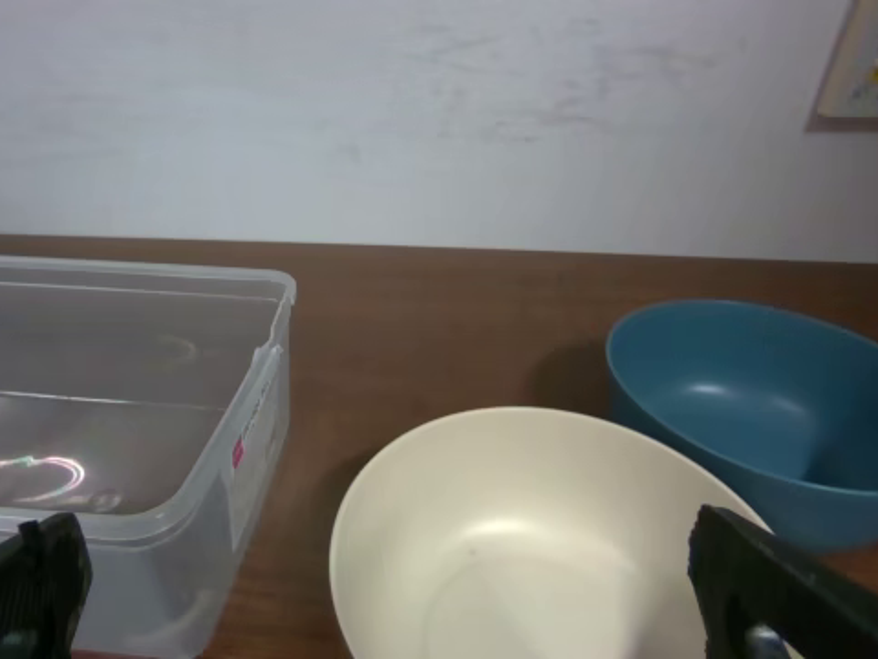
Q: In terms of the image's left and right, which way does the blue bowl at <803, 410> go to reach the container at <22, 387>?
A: left
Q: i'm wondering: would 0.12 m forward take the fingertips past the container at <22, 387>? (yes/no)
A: no
